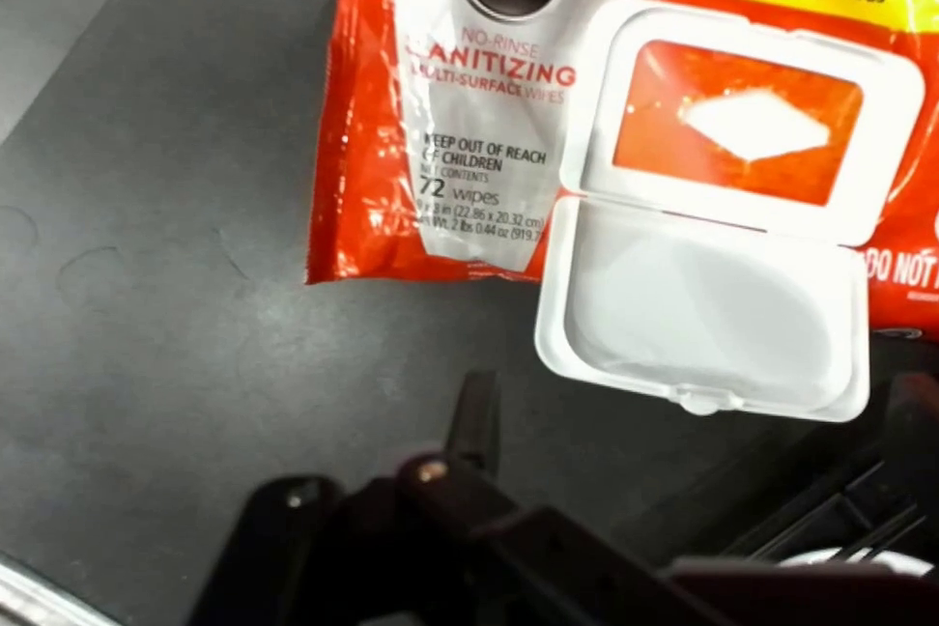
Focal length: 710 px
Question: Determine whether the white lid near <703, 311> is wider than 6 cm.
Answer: yes

